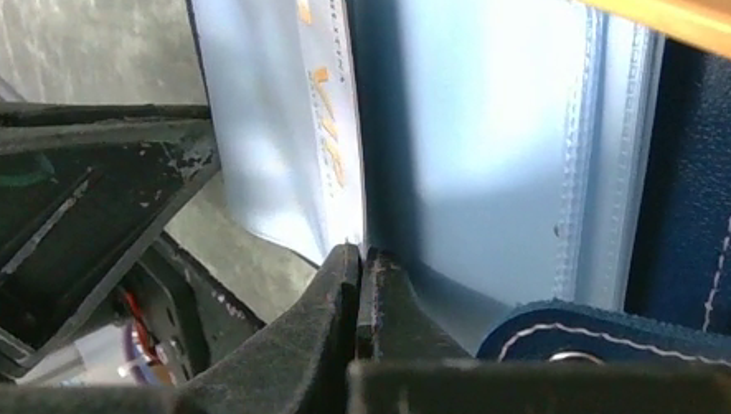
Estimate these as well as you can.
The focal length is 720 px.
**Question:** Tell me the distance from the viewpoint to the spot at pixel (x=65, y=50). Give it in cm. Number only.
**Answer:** 35.1

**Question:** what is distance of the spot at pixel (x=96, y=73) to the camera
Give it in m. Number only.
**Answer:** 0.324

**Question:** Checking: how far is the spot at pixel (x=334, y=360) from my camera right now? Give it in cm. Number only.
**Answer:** 9.1

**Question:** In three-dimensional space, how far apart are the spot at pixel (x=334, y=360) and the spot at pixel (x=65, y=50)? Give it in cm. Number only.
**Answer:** 31.1

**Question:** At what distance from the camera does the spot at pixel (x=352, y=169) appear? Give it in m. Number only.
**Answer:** 0.147

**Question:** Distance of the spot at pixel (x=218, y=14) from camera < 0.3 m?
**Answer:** yes

